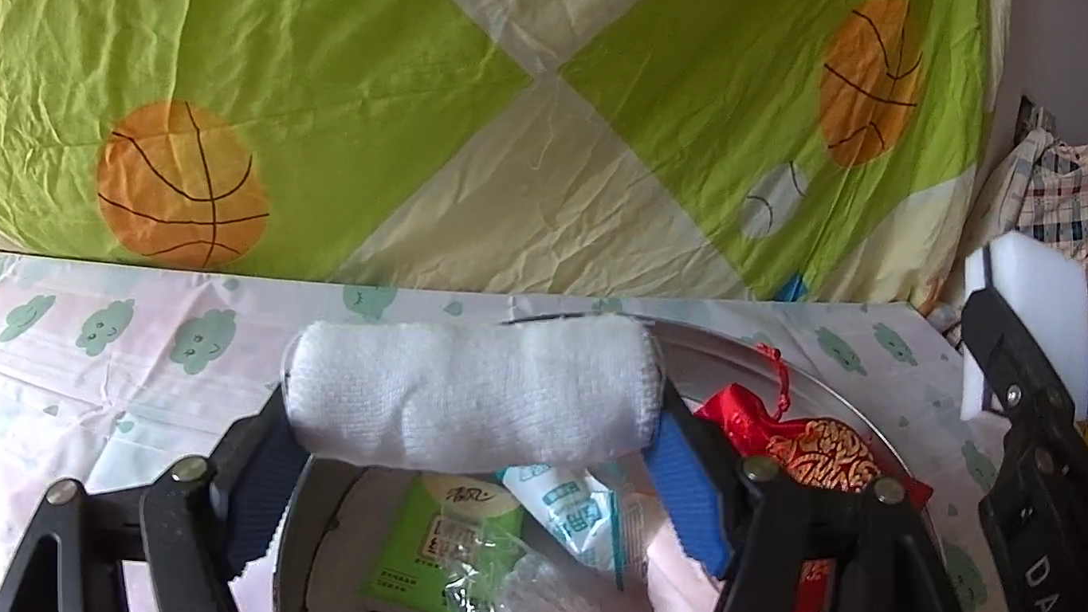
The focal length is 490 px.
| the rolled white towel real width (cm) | 3.3 |
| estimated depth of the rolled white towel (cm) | 9.1 |
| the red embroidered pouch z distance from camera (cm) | 14.2 |
